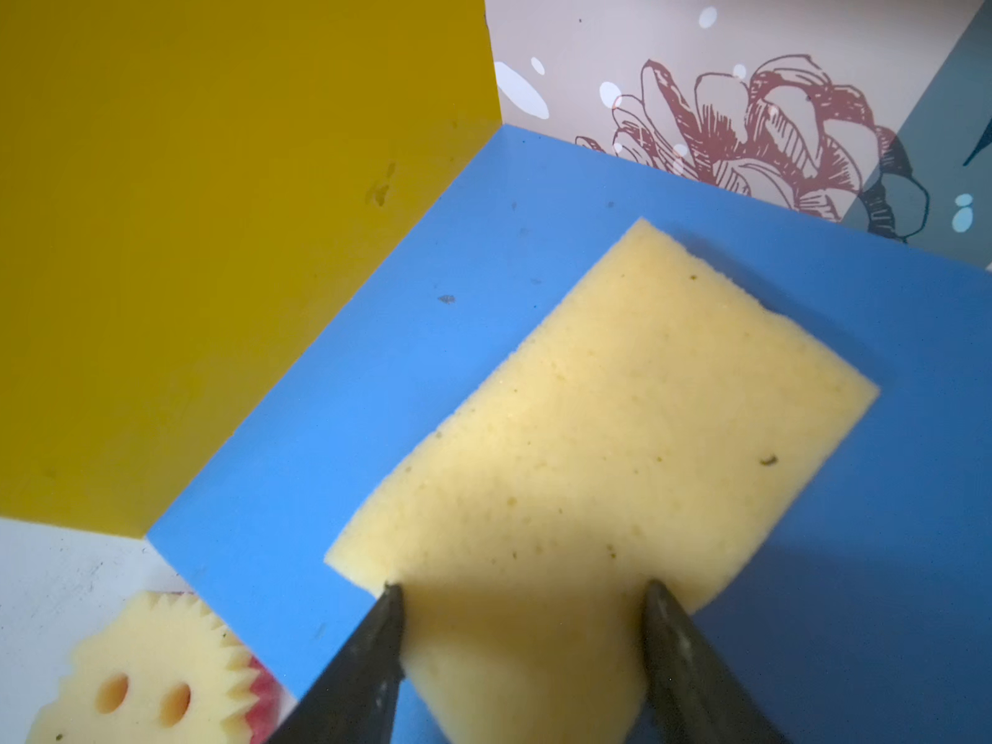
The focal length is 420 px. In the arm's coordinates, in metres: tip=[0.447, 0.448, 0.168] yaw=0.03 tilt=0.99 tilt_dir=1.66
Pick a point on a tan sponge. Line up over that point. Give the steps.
Tan sponge: pixel (628, 413)
Going straight down, the gripper lands at: (521, 604)
Gap right in the image ≈ 0.027 m
Gap up in the image ≈ 0.037 m
Image right, in the arm's axes = (cos(yaw), sin(yaw)) = (cos(0.03), sin(0.03)) = (1.000, 0.030)
Image up, in the arm's axes = (-sin(yaw), cos(yaw)) = (-0.030, 1.000)
Move = gap right · image right + gap up · image up = 0.027 · (1.000, 0.030) + 0.037 · (-0.030, 1.000) = (0.026, 0.038) m
New position = tip + move = (0.447, 0.448) + (0.026, 0.038) = (0.473, 0.486) m
Distance to move = √(0.026² + 0.038²) = 0.046 m
Lined up before moving (within 0.02 m)? 0.046 ≥ 0.02, so no
